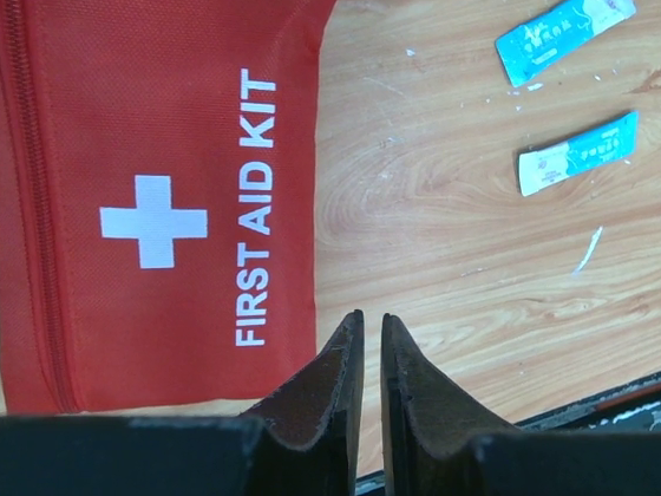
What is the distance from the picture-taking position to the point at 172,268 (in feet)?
0.67

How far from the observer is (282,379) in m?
0.24

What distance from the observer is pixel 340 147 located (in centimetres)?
24.3

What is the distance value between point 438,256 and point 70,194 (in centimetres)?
17.4

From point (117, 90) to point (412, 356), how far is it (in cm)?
13.6

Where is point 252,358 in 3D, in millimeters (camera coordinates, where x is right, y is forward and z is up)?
(-35, 231, -50)

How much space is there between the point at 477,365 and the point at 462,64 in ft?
0.57

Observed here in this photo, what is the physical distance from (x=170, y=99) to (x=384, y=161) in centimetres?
10.6

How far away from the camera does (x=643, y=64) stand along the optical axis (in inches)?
10.37

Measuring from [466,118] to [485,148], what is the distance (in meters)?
0.02

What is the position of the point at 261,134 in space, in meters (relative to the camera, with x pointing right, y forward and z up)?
(-0.025, 0.193, 0.042)

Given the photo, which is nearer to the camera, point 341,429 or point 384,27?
point 341,429

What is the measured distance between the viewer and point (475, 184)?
0.26m

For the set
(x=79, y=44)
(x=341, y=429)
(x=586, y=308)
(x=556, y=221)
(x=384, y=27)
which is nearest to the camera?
(x=341, y=429)

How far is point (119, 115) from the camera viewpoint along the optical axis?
18.0 cm

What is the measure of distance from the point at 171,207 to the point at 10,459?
0.17 m

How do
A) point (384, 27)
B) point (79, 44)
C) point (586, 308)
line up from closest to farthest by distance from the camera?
point (79, 44) < point (384, 27) < point (586, 308)

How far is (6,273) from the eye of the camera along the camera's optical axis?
203 millimetres

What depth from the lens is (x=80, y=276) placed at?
7.77 inches

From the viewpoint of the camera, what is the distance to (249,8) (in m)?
0.18

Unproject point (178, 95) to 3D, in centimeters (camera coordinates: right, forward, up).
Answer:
(-5.2, 18.2, 5.2)

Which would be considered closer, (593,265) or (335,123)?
(335,123)

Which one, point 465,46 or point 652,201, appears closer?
point 465,46
